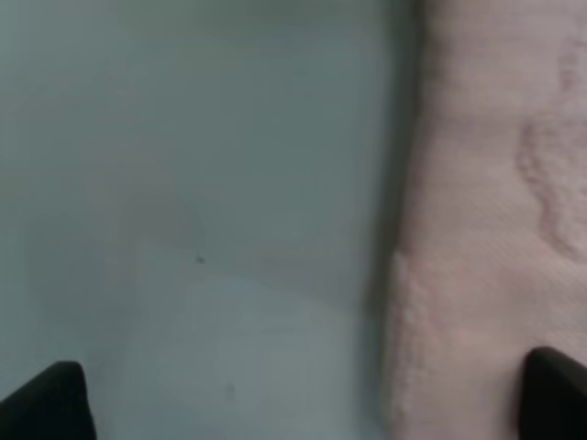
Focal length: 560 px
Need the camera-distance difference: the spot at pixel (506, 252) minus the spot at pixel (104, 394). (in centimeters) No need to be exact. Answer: -3 cm
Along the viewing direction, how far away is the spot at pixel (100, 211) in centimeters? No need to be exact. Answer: 12 cm
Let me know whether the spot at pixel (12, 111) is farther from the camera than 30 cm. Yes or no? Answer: no
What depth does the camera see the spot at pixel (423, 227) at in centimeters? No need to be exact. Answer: 11 cm
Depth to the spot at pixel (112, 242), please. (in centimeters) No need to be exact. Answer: 12 cm
